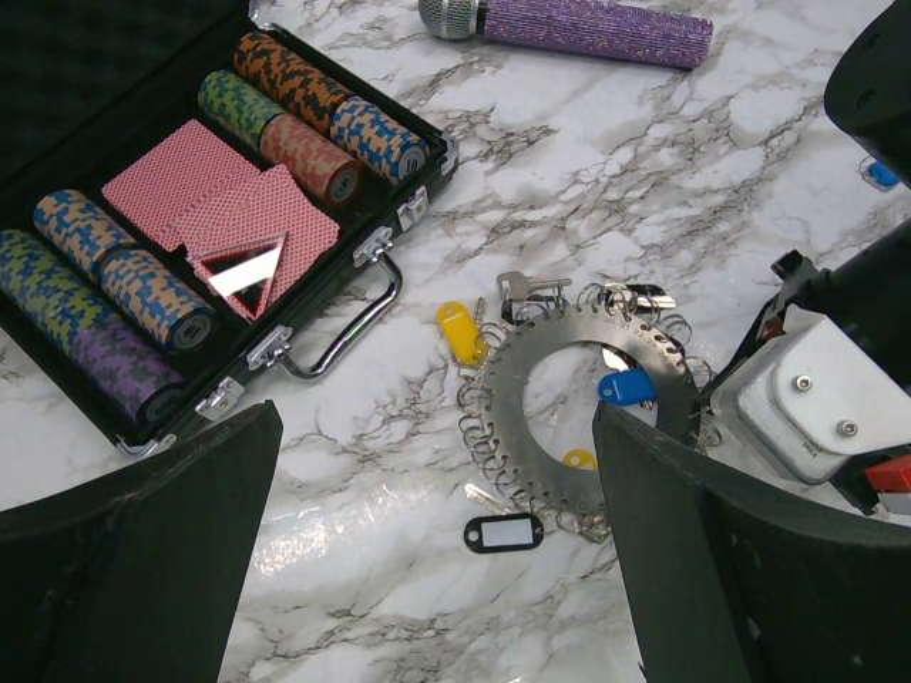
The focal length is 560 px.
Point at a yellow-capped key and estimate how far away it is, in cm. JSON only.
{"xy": [463, 335], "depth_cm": 38.0}
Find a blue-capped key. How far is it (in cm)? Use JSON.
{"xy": [628, 387], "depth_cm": 36.3}
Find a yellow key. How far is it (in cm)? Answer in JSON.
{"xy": [577, 458], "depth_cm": 35.4}
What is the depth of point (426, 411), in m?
0.368
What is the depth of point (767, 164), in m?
0.433
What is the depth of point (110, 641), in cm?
7.8
